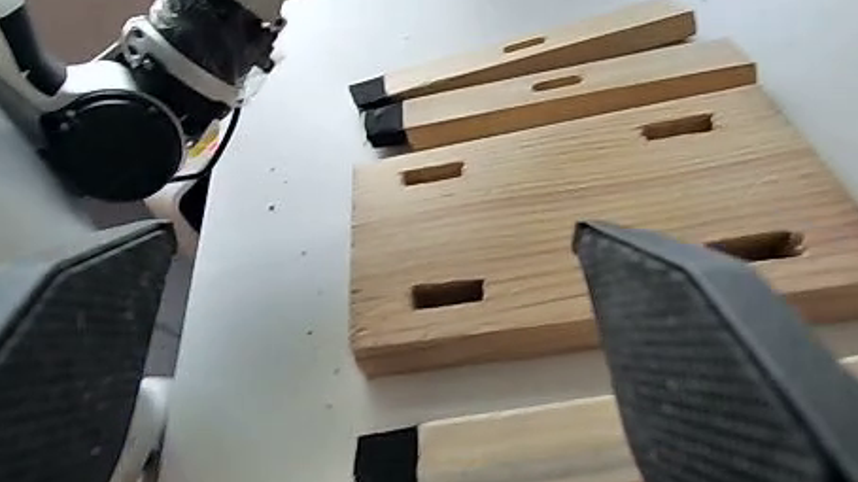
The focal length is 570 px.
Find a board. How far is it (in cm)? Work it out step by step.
Position in the image: (465, 273)
Opposite edges: (351, 256), (849, 197)
Size in the image = √((849 − 351)² + (256 − 197)²) = 501 px
Physical size ≈ 23.6 cm
Distance from the camera = focal length × physical size / size in the image = 570 × 23.6 / 501 = 26.9 cm
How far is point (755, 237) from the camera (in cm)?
25.8
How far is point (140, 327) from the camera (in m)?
0.090
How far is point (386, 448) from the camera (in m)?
0.241
